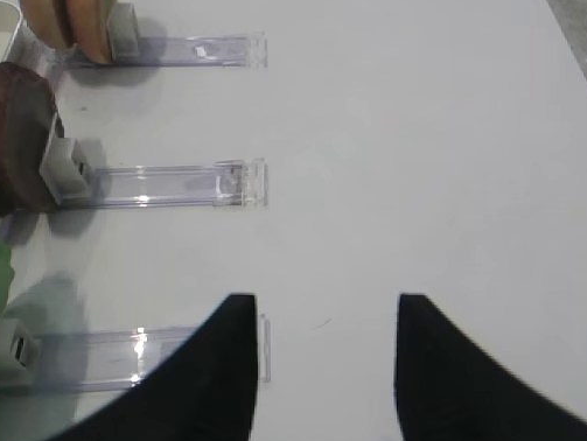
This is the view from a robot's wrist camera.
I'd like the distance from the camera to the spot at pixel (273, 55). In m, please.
0.477

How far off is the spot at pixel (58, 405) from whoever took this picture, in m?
0.298

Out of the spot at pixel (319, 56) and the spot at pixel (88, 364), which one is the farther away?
spot at pixel (319, 56)

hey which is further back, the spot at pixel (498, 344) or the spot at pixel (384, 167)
spot at pixel (384, 167)

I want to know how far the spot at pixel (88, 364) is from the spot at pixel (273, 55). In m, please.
0.286

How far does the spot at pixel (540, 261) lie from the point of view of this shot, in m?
0.360

